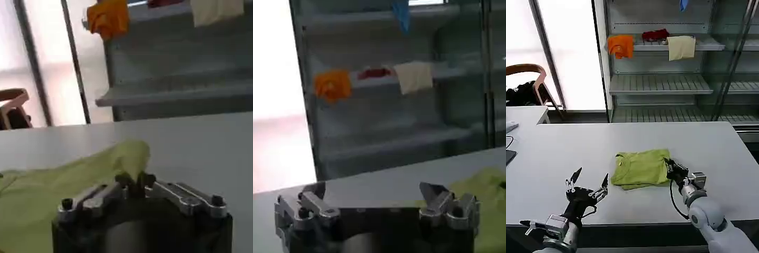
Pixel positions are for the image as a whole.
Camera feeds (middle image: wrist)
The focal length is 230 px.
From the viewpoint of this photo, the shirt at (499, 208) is 0.457 m away.
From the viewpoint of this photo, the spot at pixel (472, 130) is 1.417 m away.
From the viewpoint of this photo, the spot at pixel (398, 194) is 0.569 m away.
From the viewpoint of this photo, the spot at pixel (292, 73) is 1.649 m away.
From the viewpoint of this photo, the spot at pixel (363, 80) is 1.248 m away.
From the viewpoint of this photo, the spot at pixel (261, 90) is 1.628 m away.
